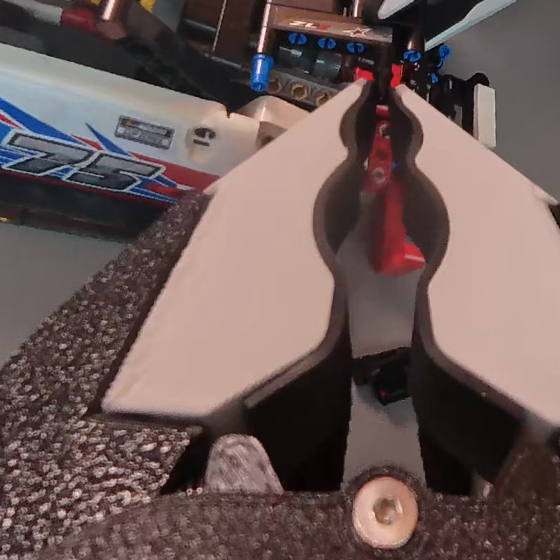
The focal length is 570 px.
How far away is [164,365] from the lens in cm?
7.7

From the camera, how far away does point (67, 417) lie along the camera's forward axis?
7.4cm

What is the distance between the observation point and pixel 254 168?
0.103m

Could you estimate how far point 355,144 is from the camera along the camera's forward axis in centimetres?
11.2

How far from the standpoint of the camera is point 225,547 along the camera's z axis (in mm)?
58

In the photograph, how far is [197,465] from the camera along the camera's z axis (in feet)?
0.225

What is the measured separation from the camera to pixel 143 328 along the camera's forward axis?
81mm

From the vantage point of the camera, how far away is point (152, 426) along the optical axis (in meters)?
0.072
